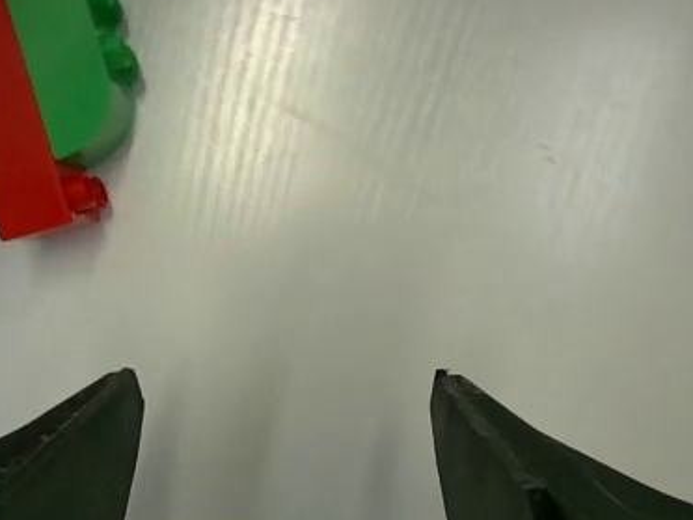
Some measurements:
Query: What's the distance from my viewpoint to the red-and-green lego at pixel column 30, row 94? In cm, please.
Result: 17.6
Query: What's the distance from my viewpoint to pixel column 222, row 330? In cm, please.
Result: 21.4
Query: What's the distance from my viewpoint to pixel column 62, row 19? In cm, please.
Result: 17.5
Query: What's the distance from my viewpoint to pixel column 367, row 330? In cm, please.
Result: 21.8
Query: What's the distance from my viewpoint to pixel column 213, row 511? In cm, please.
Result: 21.7
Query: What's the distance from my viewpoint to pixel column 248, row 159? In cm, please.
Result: 21.2
